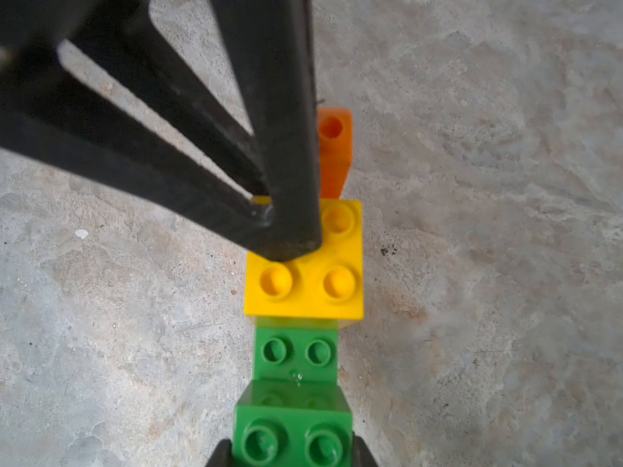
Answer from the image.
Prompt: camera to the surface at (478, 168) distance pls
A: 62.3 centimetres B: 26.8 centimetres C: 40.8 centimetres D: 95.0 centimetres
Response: B

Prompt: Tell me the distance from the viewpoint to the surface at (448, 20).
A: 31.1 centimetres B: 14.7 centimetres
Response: A

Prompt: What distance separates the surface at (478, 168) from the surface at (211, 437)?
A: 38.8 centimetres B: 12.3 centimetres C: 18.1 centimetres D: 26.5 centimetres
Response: D

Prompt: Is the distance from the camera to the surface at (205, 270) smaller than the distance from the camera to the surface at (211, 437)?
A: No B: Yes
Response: A

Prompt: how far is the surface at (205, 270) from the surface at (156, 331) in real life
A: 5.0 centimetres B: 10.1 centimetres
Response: A

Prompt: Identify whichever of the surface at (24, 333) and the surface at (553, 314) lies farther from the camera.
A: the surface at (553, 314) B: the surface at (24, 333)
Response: A

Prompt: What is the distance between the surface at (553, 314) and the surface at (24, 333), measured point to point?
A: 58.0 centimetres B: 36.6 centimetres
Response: B

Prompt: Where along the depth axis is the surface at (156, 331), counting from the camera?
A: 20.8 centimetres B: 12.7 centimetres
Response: A

